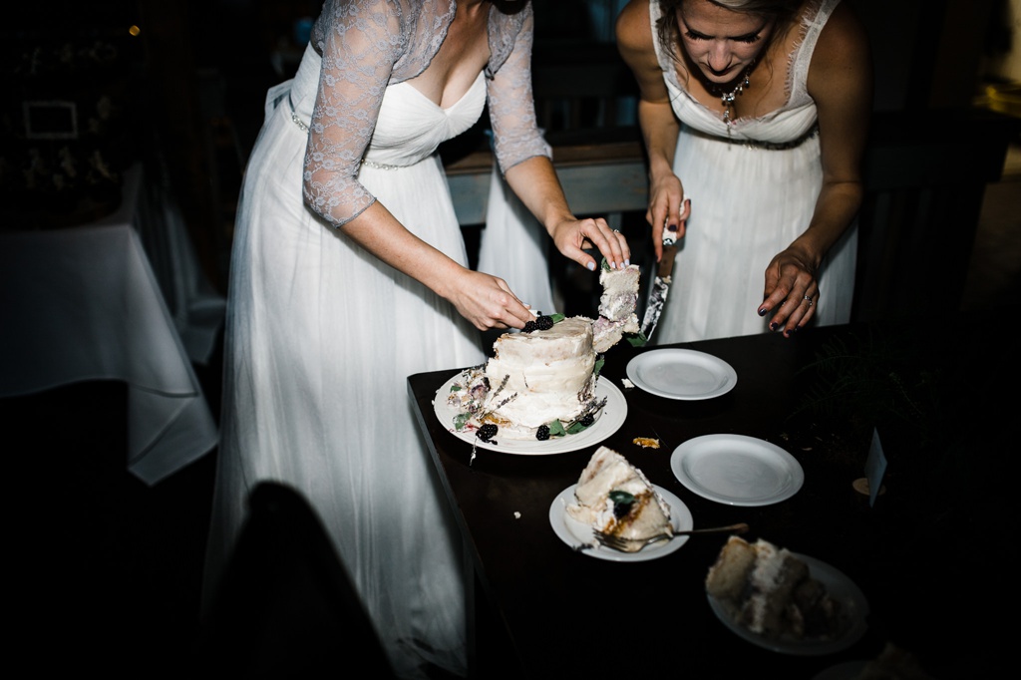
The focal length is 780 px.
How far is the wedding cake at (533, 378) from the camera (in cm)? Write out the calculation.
Endpoints: (447, 400), (601, 400)
True span ≈ 30.6 cm
Span in the image = 601 - 447 = 154 px
Distance from the camera = focal length · true span / span in the image = 780 · 30.6 / 154 = 155.0 cm
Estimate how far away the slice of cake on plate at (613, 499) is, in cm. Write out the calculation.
Endpoints: (583, 469), (670, 534)
True span ≈ 17.9 cm
Span in the image = √((670 - 583)² + (534 - 469)²) = 109 px
Distance from the camera = focal length · true span / span in the image = 780 · 17.9 / 109 = 128.1 cm
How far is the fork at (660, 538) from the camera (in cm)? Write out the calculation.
Endpoints: (594, 541), (747, 532)
True span ≈ 24.5 cm
Span in the image = √((747 - 594)² + (541 - 532)²) = 153 px
Distance from the camera = focal length · true span / span in the image = 780 · 24.5 / 153 = 124.9 cm
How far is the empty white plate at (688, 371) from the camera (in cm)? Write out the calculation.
Endpoints: (626, 374), (736, 374)
True span ≈ 25.5 cm
Span in the image = 736 - 626 = 110 px
Distance from the camera = focal length · true span / span in the image = 780 · 25.5 / 110 = 180.8 cm
